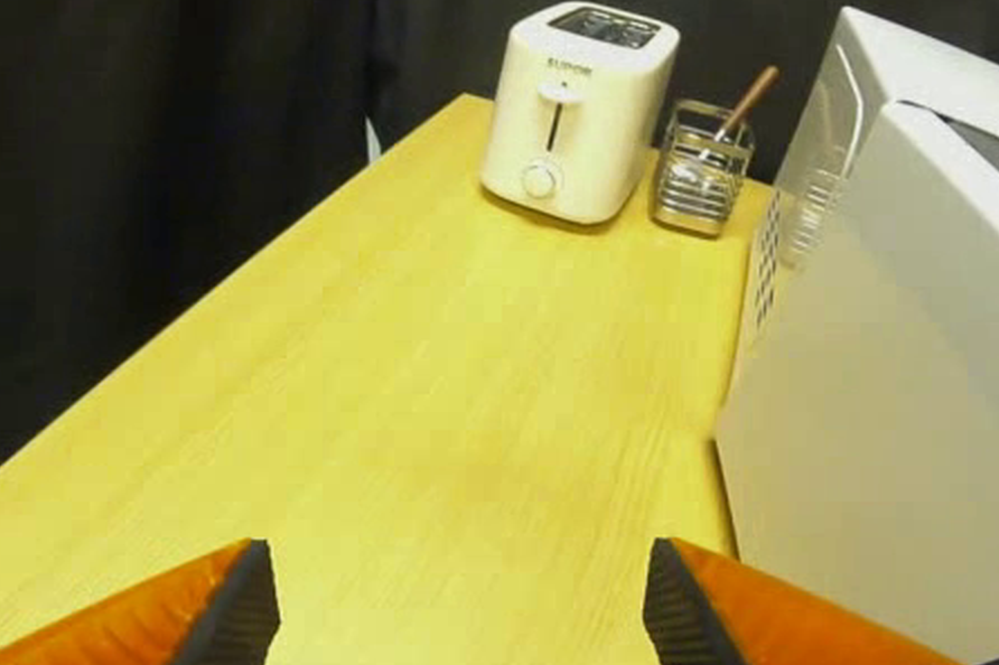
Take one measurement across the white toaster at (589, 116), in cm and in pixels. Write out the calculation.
Physical size ≈ 12.8 cm
Endpoints: (495, 92), (651, 132)
Apparent size = √((651 - 495)² + (132 - 92)²) = 161 px
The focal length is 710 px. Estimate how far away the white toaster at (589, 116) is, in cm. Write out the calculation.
Distance from the camera = focal length · physical size / apparent size = 710 · 12.8 / 161 = 56.4 cm
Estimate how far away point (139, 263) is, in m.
0.59
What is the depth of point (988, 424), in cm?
17.0
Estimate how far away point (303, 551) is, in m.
0.30
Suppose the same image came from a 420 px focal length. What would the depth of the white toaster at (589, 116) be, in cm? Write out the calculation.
Distance from the camera = focal length · physical size / apparent size = 420 · 12.8 / 161 = 33.4 cm
